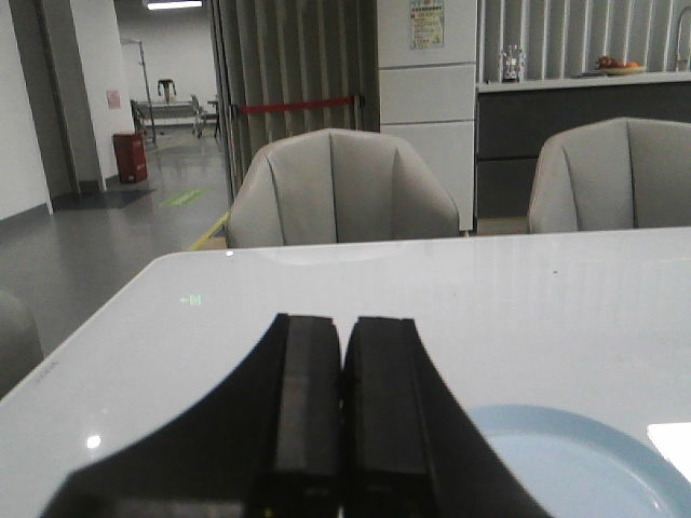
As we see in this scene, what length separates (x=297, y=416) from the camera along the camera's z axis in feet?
0.269

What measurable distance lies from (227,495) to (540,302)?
25.14 inches

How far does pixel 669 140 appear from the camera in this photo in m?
1.055

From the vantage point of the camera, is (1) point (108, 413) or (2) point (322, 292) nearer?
(1) point (108, 413)

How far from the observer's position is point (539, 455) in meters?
0.393

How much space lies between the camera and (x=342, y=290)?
2.359 feet

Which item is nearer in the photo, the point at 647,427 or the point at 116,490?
the point at 116,490

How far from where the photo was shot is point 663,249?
0.799 metres

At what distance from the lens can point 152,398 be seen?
19.56 inches

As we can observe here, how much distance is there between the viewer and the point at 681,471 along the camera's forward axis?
1.209 ft

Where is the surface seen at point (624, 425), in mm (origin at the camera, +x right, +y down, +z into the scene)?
(218, 150, 419)

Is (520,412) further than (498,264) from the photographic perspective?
No

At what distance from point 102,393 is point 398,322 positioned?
486 millimetres

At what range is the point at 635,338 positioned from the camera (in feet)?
1.803

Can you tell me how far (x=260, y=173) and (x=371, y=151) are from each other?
24.9 cm

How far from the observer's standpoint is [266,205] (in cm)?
110.4

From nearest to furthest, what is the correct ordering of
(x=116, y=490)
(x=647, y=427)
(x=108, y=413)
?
(x=116, y=490)
(x=647, y=427)
(x=108, y=413)

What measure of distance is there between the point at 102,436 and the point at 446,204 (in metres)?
0.794

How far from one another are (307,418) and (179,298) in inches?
27.07

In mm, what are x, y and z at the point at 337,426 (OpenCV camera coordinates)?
(-1, 29, 81)

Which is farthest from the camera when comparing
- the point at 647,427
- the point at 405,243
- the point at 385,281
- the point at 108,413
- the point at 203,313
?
the point at 405,243

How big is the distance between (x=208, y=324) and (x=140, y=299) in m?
0.148

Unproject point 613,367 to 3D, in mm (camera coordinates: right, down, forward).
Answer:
(250, 124, 499)
